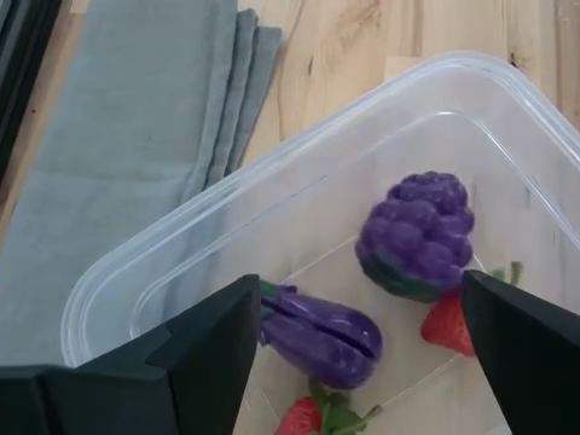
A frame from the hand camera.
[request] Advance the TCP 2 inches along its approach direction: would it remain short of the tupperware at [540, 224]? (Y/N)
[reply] Y.
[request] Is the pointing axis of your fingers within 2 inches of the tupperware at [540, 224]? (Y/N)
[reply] N.
